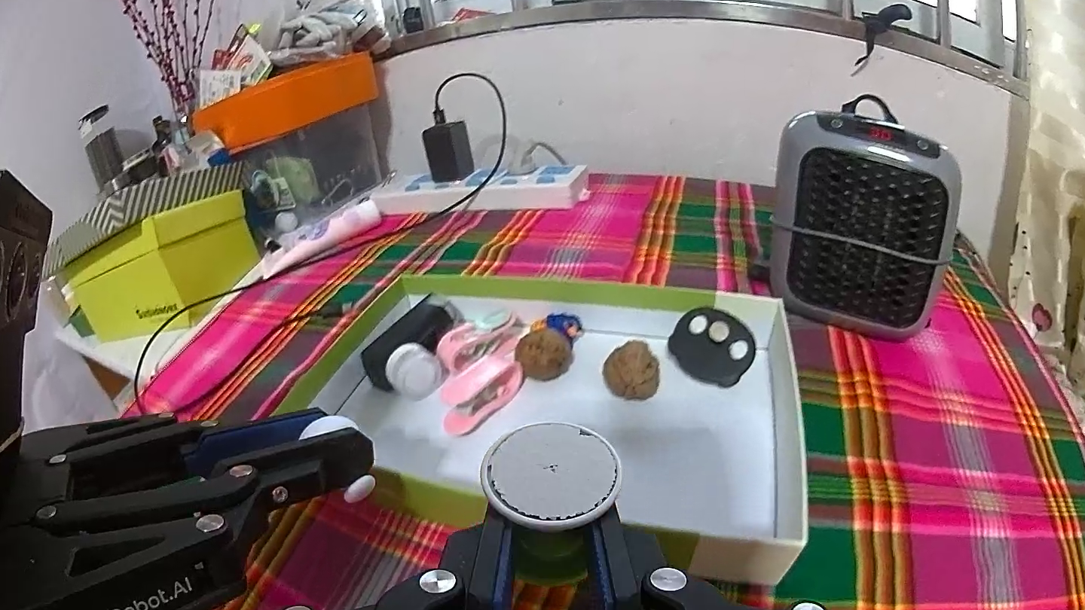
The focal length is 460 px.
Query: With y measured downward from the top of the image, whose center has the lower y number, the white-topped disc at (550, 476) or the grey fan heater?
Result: the grey fan heater
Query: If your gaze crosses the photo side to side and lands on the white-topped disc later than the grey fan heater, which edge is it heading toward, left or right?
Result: left
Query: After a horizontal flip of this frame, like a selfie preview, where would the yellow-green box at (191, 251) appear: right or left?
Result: right
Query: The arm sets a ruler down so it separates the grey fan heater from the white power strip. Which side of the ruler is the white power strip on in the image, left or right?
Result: left
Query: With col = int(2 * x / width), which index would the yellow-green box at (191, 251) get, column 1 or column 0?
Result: column 0
